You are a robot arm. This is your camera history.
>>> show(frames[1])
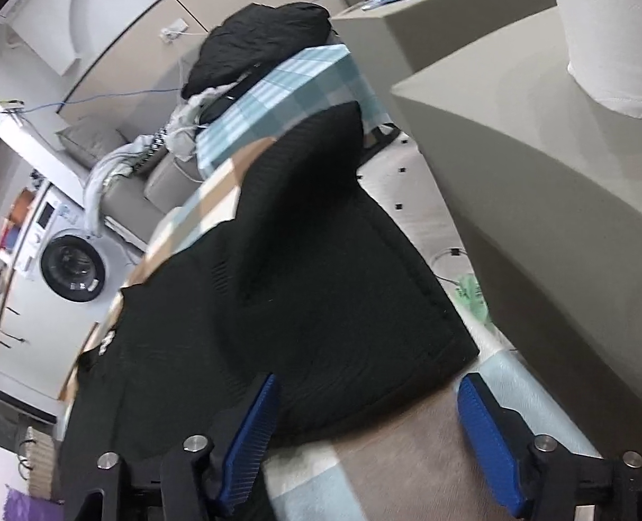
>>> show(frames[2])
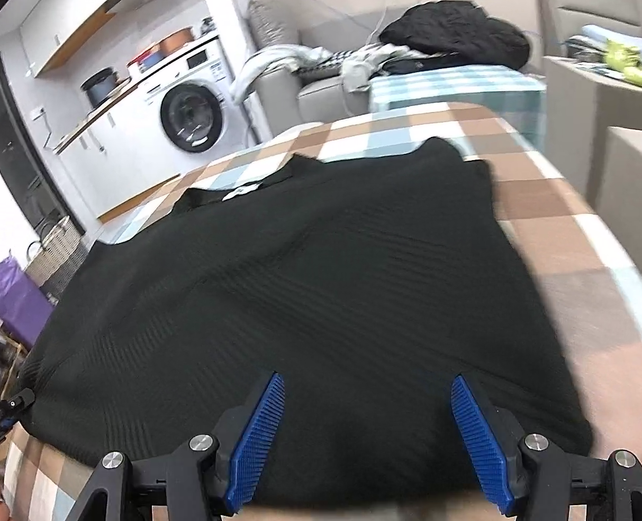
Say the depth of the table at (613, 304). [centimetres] Approximately 15 cm.
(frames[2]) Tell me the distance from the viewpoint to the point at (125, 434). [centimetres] Approximately 19 cm.
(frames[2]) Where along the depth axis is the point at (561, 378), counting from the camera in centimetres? Approximately 12 cm.
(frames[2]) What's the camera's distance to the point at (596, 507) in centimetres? Approximately 4 cm.
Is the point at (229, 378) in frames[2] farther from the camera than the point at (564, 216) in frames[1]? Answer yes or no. Yes.
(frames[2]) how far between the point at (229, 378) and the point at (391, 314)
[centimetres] Approximately 11 cm.
